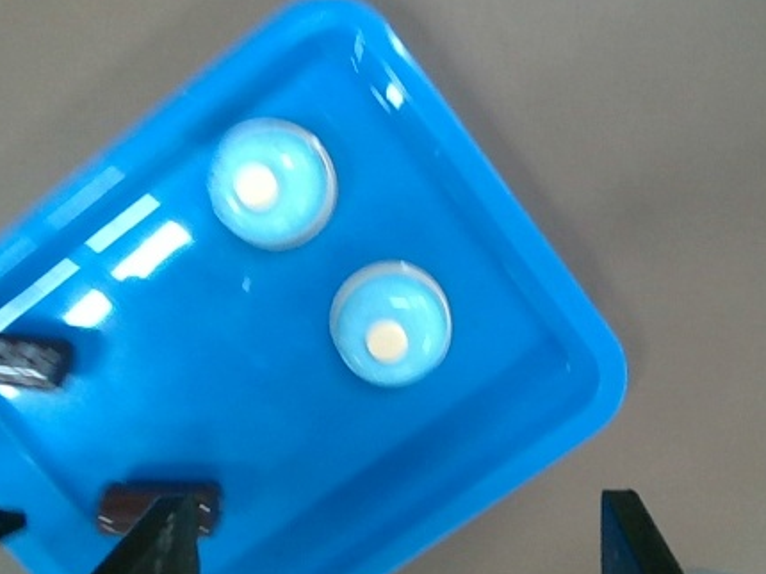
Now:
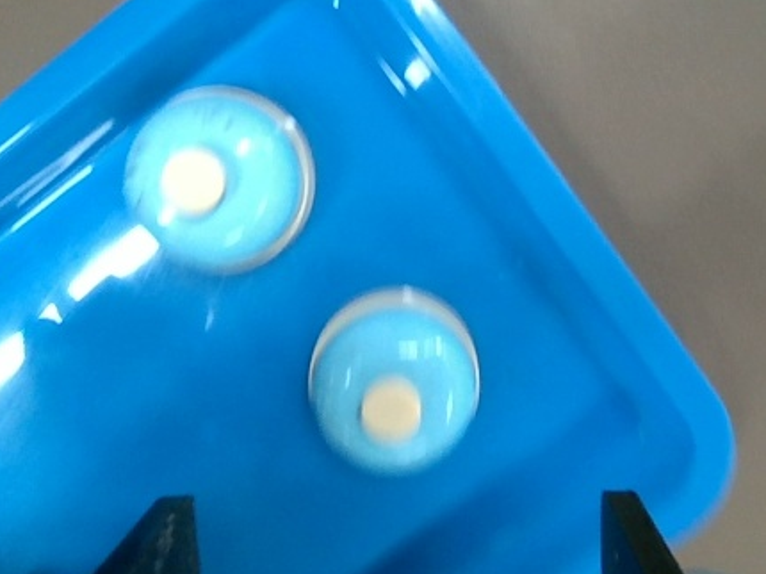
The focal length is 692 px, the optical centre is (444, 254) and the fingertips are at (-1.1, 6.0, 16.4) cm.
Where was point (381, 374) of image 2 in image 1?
[379, 319]
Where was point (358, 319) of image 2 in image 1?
[365, 282]
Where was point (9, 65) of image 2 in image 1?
[123, 104]
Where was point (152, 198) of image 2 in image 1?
[228, 199]
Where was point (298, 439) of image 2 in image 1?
[323, 367]
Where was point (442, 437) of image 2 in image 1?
[423, 361]
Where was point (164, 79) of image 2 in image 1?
[232, 114]
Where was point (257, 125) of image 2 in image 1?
[296, 147]
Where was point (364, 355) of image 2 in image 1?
[367, 306]
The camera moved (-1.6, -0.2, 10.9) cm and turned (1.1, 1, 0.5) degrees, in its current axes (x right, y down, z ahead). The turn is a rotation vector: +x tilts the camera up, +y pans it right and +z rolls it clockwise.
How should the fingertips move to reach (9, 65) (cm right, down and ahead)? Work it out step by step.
Same point in image 1: (123, 104)
Lens distortion: small
Corrected for the turn = (123, 104) rotated by (-1.1, -1, -0.5) degrees = (108, 120)
Shift in x = 108 - 9 = 99 px
Pixels from centre = 108 - 444 = -336 px
Depth = (focal length × move right - pixels from centre × move ahead) / shift = (692 × (-1.6) - (-336) × 10.9) / 99 = (-1107.2 - (-3662.4)) / 99 = 2555.2 / 99 = 25.8 cm
Right of the camera ≈ -16.4 cm
Down from the camera ≈ -7.1 cm
From the fingertips = (right, down, depth) - fingertips = (-16.4, -7.1, 25.8) - (-1.1, 6.0, 16.4) = (-15.3, -13.1, 9.4) cm
If I closed now, would that point be between the fingertips? no
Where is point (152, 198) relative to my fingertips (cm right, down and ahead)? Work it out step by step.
Same point in image 1: (228, 199)
Lens distortion: small
Corrected for the turn = (228, 199) rotated by (-1.1, -1, -0.5) degrees = (215, 214)
Shift in x = 215 - 152 = 63 px
Pixels from centre = 215 - 444 = -229 px
Depth = (focal length × move right - pixels from centre × move ahead) / shift = (692 × (-1.6) - (-229) × 10.9) / 63 = (-1107.2 - (-2496.1)) / 63 = 1388.9 / 63 = 22.0 cm
Right of the camera = (x - centre x) × depth / focal length = (152 - 444) × 22.0 / 692 = -9.3 cm
Down from the camera = (y - centre y) × depth / focal length = (198 - 254) × 22.0 / 692 = -1.8 cm
From the fingertips = (right, down, depth) - fingertips = (-9.3, -1.8, 22.0) - (-1.1, 6.0, 16.4) = (-8.2, -7.8, 5.6) cm
If I closed now, would that point be between the fingertips? no
